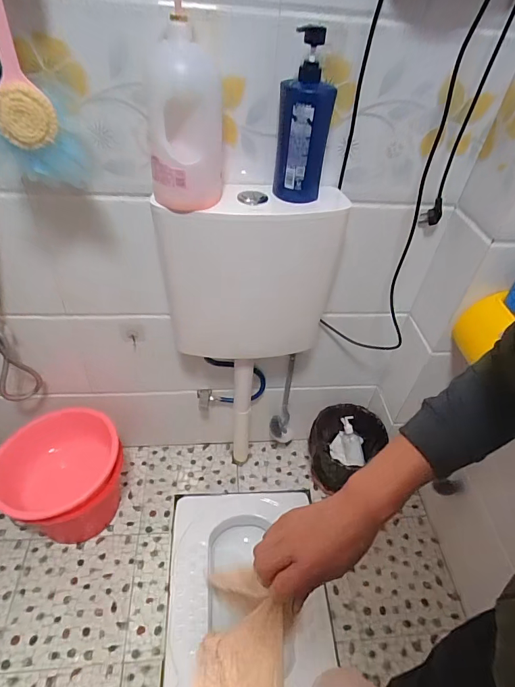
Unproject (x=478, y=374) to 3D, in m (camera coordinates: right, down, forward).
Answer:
(0.227, 0.032, 0.413)

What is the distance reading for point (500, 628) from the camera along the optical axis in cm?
41.0

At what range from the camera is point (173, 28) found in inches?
22.33

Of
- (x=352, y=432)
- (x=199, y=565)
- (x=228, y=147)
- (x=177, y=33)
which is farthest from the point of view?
(x=352, y=432)

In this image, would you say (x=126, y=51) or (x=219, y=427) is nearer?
(x=126, y=51)

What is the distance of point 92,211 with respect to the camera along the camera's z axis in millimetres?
811

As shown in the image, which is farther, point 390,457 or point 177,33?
point 177,33

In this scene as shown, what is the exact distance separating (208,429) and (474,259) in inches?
36.44

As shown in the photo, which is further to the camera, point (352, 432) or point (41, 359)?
point (352, 432)

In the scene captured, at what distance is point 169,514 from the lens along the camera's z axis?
4.039ft

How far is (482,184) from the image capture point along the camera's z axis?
785 millimetres

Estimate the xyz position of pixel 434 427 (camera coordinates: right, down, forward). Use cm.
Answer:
(19.1, 9.0, 43.6)

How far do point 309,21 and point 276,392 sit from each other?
89.8 cm

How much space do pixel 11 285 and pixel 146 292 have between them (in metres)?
0.284

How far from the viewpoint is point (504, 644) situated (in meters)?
0.400

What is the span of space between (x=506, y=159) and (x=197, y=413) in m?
1.009

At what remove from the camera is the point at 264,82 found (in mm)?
783

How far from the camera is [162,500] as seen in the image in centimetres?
125.5

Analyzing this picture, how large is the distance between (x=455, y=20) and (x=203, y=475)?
1.302 metres

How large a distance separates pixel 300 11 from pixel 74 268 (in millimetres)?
656

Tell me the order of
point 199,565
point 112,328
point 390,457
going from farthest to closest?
point 199,565
point 112,328
point 390,457

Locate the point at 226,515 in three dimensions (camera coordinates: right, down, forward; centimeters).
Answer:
(-9.8, 53.5, 125.3)

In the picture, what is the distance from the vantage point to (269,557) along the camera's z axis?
0.399 metres
